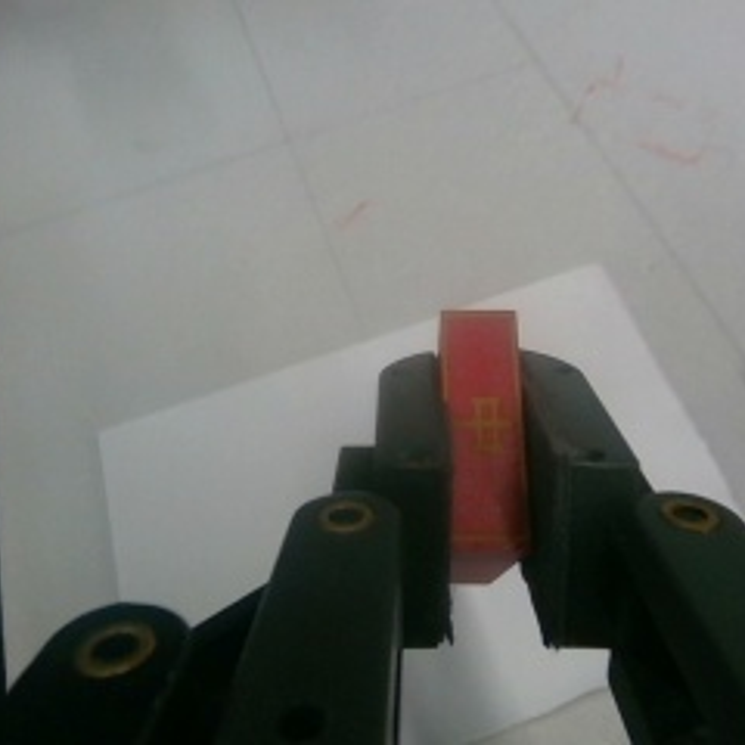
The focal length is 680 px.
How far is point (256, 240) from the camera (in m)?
0.21
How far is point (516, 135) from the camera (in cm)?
22.2
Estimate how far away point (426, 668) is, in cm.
14.9
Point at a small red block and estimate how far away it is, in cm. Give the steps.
Pixel: (482, 451)
Edge pixels: (477, 313), (493, 579)
Apparent size = sqrt((493 - 477)^2 + (579 - 313)^2) = 266 px
Real size: about 3.8 cm
Distance = focal length * real size / apparent size = 680 * 3.8 / 266 = 9.7 cm
